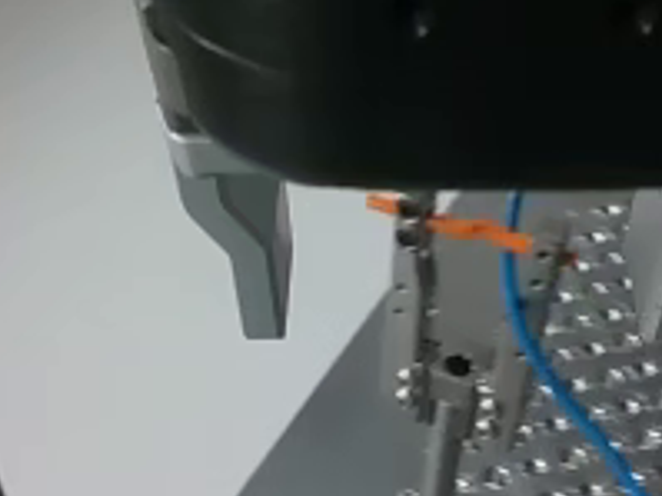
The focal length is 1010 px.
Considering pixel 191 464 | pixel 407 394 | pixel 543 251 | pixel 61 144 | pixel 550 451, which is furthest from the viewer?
pixel 61 144

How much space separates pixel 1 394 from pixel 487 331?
1.062 m

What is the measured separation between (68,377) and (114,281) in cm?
15.6

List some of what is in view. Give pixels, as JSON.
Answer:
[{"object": "cable", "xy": [580, 424]}]

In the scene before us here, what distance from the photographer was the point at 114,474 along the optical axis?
109.5 centimetres

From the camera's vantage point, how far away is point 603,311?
1.276 feet

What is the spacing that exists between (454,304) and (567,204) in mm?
243

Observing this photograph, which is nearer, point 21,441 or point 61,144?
point 21,441

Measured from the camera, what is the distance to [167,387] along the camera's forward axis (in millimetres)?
1178

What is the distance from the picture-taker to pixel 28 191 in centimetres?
142.1

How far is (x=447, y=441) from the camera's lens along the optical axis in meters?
0.224

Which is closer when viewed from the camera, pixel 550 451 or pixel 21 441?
pixel 550 451

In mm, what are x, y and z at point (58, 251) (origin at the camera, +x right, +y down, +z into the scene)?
(-353, 5, 1338)

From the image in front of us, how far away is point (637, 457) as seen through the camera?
0.339 meters

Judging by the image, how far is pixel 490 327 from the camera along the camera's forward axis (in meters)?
0.205

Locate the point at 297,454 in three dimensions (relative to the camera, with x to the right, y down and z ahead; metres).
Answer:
(-0.011, 0.070, 0.341)

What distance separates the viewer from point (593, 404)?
1.166ft

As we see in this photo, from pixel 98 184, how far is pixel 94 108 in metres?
0.185
